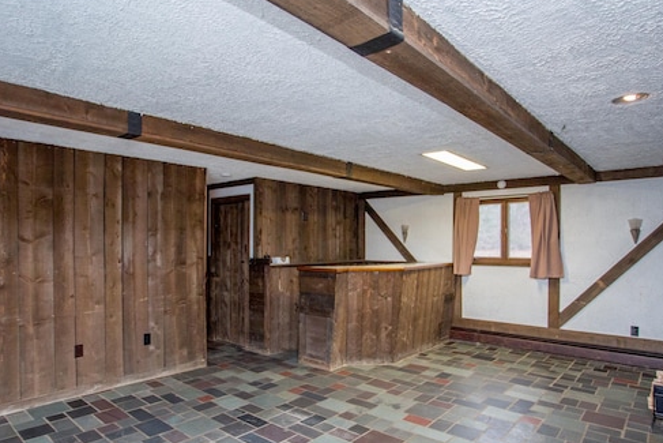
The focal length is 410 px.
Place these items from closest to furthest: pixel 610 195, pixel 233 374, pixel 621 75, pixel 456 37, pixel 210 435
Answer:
1. pixel 456 37
2. pixel 621 75
3. pixel 210 435
4. pixel 233 374
5. pixel 610 195

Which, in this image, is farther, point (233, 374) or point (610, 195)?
point (610, 195)

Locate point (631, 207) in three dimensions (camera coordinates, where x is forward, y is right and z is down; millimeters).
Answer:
(5363, 3714, -151)

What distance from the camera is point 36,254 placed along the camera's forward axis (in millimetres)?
3619

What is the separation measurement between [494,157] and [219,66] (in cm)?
339

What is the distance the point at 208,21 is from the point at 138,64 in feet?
2.12

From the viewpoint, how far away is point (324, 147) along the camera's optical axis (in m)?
4.17

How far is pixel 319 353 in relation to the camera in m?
4.88

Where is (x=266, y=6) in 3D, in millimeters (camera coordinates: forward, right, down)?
(1639, -254, -819)

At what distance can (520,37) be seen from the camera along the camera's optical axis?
6.35ft

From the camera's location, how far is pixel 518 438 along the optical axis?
3.14m

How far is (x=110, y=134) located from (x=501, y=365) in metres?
4.86

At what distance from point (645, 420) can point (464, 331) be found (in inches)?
119

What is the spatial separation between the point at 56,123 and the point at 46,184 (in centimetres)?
139

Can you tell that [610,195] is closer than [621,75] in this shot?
No

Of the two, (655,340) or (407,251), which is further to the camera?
(407,251)

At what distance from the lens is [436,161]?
4.81 metres

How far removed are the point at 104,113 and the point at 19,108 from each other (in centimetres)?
49

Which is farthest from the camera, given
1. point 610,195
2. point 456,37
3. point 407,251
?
point 407,251

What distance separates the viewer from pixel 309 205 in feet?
22.1

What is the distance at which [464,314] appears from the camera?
21.5 feet

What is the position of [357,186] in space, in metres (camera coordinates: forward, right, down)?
(6.79, 0.40, -0.55)

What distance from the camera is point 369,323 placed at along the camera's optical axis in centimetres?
502
